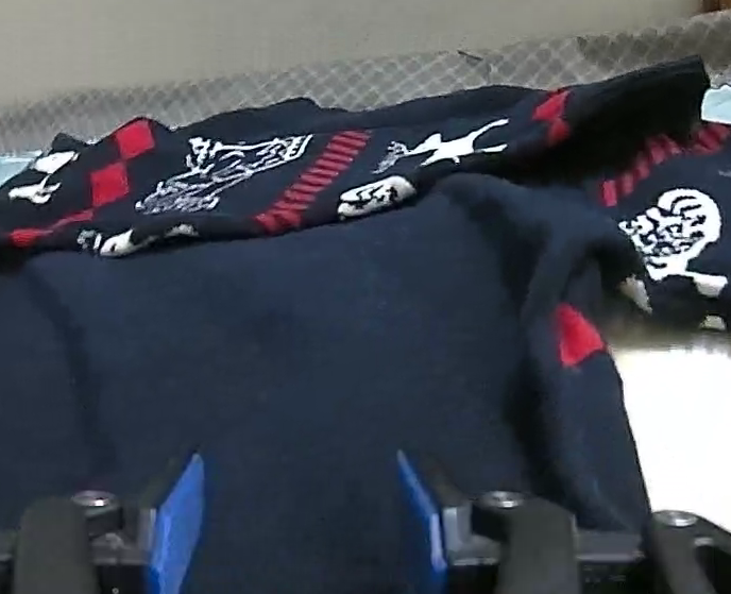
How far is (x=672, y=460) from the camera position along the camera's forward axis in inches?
6.77

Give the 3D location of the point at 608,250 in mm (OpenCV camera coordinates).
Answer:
(72, -14, 227)

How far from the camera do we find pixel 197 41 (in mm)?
472

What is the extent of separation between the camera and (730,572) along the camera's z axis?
3.20 inches

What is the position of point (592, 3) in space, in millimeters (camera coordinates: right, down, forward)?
(119, -153, 383)

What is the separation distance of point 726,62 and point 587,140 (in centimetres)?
12.8

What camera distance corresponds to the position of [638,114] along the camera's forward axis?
0.286 meters

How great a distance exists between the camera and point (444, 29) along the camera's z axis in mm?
419

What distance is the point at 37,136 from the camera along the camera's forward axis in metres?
0.550

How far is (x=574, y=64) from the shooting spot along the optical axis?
1.313 feet

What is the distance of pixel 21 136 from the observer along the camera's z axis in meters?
0.555

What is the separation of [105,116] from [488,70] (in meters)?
0.269

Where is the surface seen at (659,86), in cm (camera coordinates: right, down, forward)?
(11.1, -7.9, 27.8)

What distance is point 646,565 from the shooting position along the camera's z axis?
0.086m
